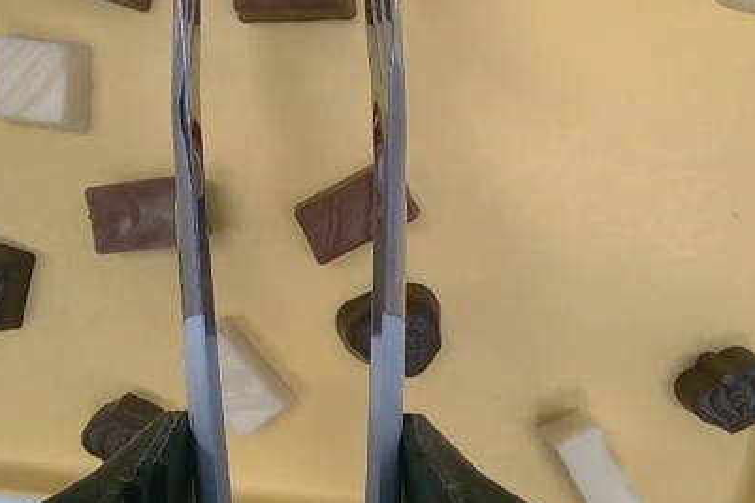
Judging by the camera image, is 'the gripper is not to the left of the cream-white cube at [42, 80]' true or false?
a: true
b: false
a
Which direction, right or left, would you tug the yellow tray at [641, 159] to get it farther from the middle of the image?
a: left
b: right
b
